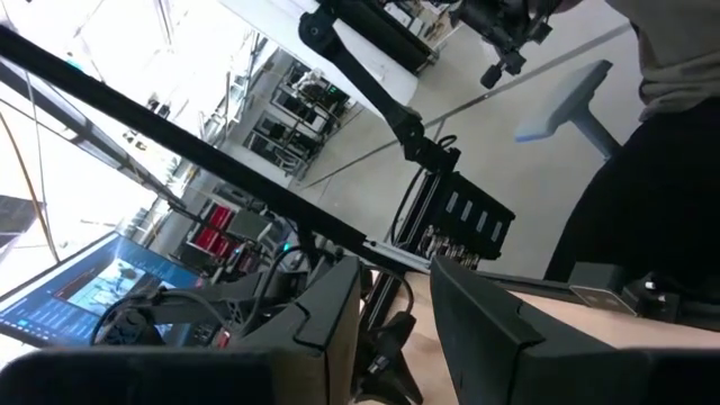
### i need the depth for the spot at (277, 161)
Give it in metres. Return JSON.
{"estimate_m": 5.57}

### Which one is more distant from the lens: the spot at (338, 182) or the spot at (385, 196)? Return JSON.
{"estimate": "spot at (338, 182)"}

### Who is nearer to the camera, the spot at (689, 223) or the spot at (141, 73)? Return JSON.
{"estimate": "spot at (689, 223)"}

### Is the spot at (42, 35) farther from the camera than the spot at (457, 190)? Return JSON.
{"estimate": true}

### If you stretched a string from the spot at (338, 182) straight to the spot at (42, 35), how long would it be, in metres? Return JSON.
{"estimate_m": 3.35}

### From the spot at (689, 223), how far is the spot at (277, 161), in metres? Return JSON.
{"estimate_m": 5.43}

